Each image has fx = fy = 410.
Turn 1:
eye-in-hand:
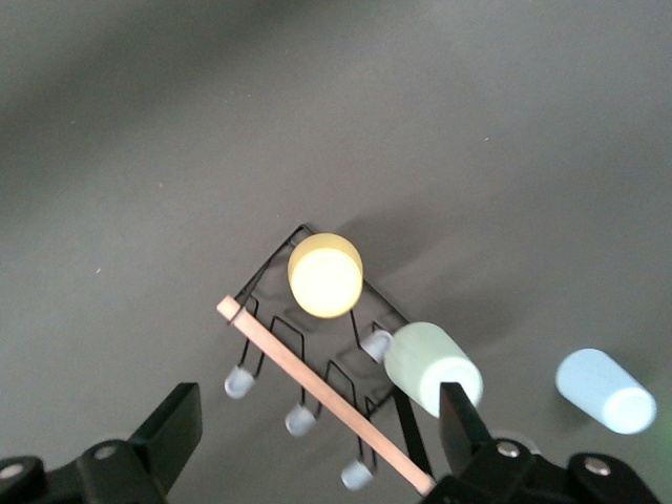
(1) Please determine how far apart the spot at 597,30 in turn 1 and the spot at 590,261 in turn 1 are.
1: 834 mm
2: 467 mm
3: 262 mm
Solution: 3
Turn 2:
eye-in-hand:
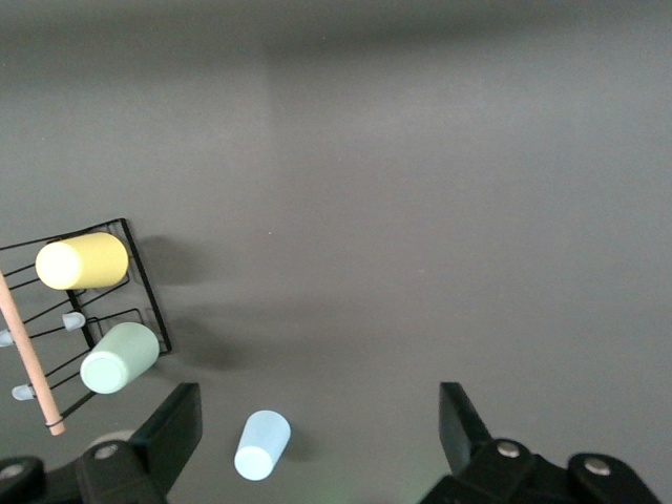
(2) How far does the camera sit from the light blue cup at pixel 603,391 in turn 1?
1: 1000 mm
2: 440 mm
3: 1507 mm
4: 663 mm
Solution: 2
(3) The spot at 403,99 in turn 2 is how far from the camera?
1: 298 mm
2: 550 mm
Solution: 2
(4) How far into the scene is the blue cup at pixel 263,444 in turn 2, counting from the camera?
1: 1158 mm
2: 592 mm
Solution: 2
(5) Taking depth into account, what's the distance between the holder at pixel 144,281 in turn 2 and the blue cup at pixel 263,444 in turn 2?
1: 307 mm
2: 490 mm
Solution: 1
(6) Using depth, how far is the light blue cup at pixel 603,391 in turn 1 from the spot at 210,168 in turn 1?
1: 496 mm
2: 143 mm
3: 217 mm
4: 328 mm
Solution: 1
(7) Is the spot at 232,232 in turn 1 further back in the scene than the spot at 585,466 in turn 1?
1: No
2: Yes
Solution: 2
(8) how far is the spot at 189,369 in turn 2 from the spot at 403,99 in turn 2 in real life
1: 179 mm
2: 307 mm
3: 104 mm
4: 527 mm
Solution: 4
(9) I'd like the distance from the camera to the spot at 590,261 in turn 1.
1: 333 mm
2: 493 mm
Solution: 2
